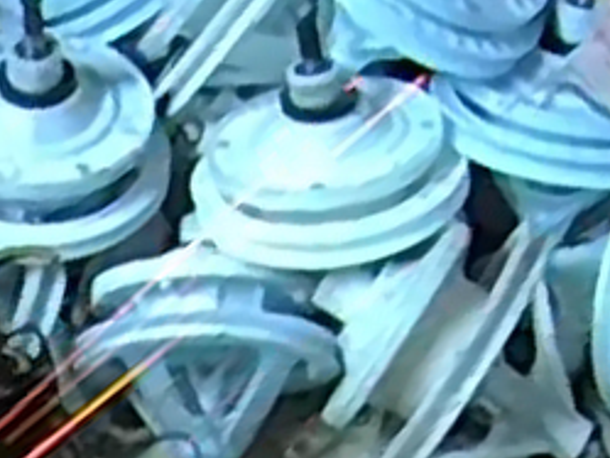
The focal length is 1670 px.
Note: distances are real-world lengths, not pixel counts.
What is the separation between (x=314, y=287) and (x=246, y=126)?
0.10 m

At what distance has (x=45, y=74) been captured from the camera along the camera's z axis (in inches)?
35.09

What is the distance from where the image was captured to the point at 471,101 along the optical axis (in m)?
0.89

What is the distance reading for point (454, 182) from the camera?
2.918ft

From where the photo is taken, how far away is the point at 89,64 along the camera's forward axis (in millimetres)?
928

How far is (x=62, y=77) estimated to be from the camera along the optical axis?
35.48 inches

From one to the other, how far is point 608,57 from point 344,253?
0.17 m

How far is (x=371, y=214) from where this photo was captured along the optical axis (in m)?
0.88

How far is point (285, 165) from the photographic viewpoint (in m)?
0.86

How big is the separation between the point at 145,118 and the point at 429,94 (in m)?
0.16

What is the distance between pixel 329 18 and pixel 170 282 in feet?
0.54

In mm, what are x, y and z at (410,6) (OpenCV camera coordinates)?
(53, -113, 844)

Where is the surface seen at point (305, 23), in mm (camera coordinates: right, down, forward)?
(0, -111, 895)

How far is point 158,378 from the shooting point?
881 millimetres

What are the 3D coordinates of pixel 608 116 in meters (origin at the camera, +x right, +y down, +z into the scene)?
(0.154, -0.057, 0.840)

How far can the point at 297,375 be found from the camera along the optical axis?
0.95m

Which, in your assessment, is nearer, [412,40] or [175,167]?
[412,40]

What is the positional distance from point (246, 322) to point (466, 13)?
0.648 ft

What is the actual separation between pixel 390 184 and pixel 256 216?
0.08 meters
